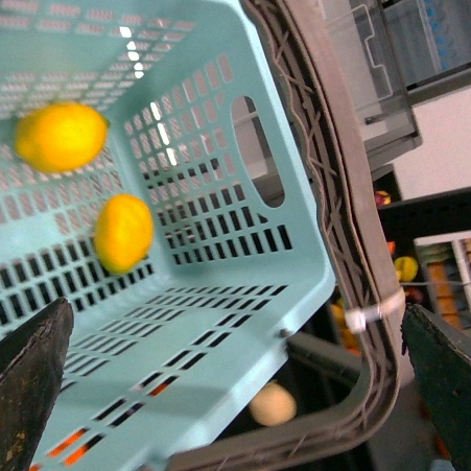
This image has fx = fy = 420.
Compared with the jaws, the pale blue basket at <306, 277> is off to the right.
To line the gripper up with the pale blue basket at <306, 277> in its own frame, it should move 8.6 centimetres to the right and 15.5 centimetres down.
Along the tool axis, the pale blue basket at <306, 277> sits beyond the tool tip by 22.5 centimetres.
